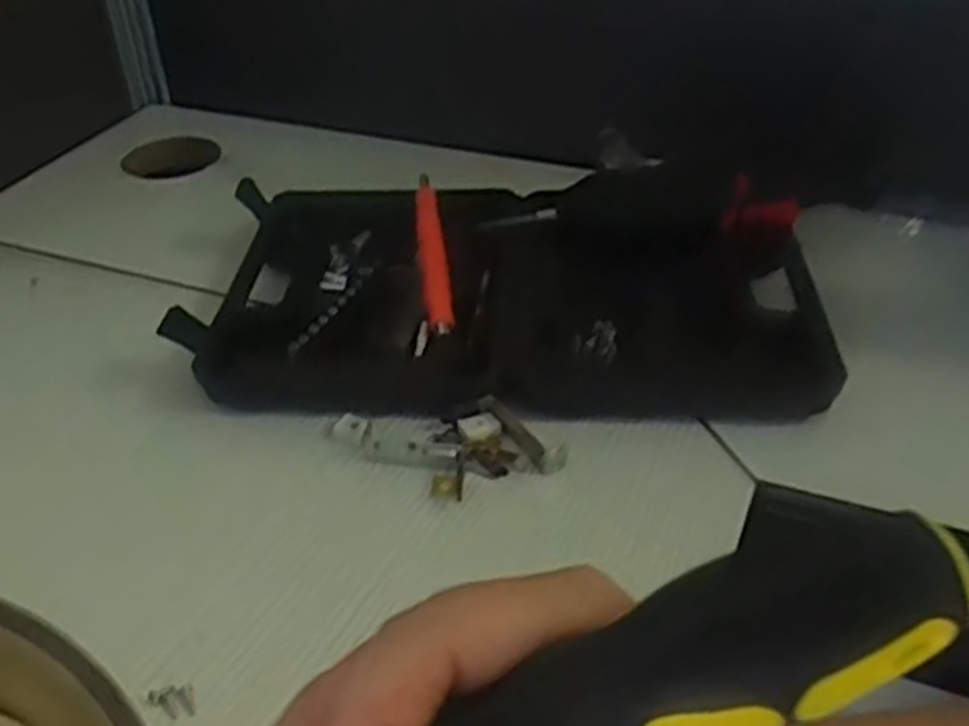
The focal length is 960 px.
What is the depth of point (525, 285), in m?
0.536
